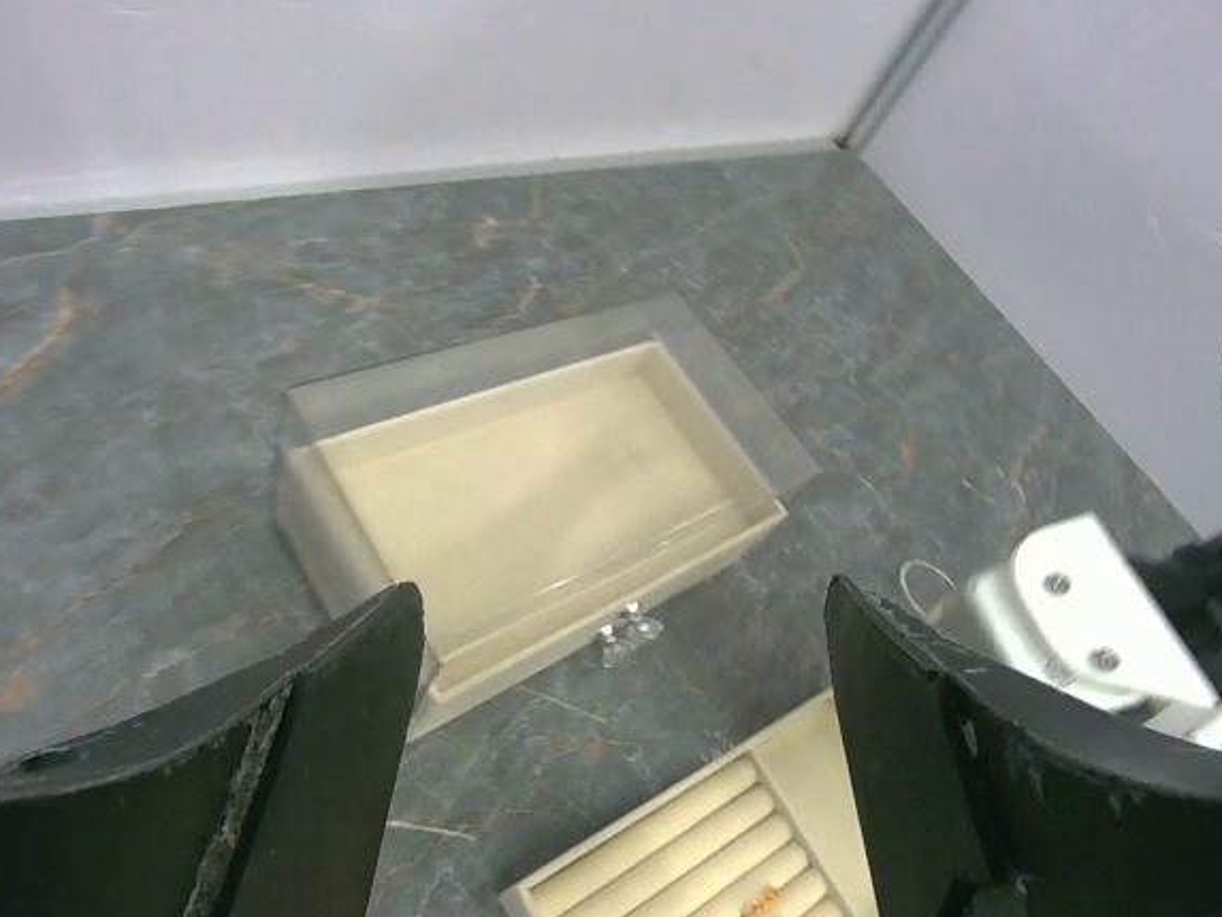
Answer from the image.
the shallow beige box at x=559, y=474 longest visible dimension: 246 millimetres
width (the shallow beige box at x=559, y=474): 151 millimetres
